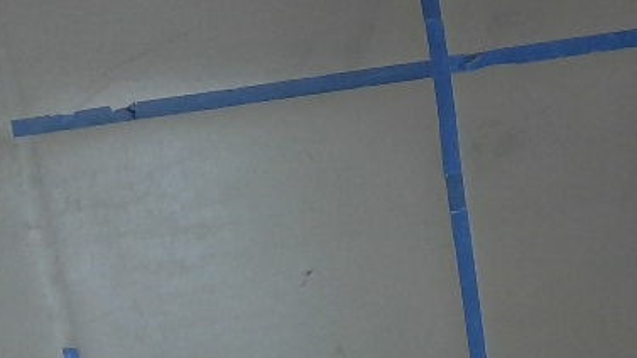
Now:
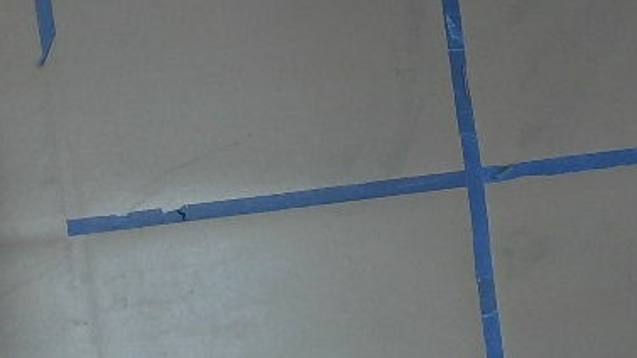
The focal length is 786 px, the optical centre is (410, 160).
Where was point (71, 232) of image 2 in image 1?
[17, 133]
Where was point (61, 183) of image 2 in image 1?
[1, 81]
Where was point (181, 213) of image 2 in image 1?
[131, 111]
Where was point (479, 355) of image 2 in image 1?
[448, 252]
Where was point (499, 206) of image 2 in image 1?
[467, 98]
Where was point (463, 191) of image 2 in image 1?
[429, 82]
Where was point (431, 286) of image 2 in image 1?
[397, 182]
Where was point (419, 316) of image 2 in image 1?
[386, 213]
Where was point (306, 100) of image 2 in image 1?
out of view
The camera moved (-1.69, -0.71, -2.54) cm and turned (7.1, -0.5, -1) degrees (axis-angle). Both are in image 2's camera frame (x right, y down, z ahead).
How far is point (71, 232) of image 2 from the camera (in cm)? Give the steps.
Match in image 1: (17, 133)
Lens distortion: small
Without the rotation = (17, 133) rotated by (-7.1, 0.5, 1) degrees = (24, 224)
Parallax in x = 24 - 71 = -47 px
Pixels from centre = 24 - 410 = -386 px
Depth = (focal length * move right - pixels from centre * move ahead) / parallax = (786 * (-1.69) - (-386) * (-2.54)) / (-47) = (-1328.34 - 980.44) / (-47) = -2308.78 / (-47) = 49.1 cm
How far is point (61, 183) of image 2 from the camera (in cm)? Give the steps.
Match in image 1: (1, 81)
Lens distortion: small
Without the rotation = (1, 81) rotated by (-7.1, 0.5, 1) degrees = (12, 172)
Parallax in x = 12 - 61 = -49 px
Pixels from centre = 12 - 410 = -398 px
Depth = (focal length * move right - pixels from centre * move ahead) / parallax = (786 * (-1.69) - (-398) * (-2.54)) / (-49) = (-1328.34 - 1010.92) / (-49) = -2339.26 / (-49) = 47.7 cm
